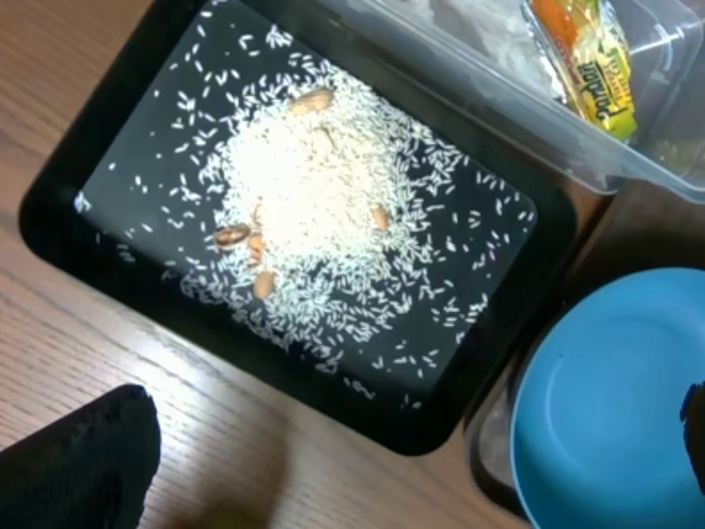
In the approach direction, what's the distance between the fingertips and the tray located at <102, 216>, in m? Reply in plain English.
Along the gripper's pointing direction, the tray located at <102, 216> lies ahead of the fingertips by 0.230 metres.
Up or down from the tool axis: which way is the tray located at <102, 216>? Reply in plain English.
For pointing at the tray located at <102, 216>, the required vertical shift in the gripper's own frame is down.
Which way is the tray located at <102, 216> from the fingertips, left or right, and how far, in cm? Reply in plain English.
The sideways correction needed to align the end effector with the tray located at <102, 216> is 18.4 centimetres left.
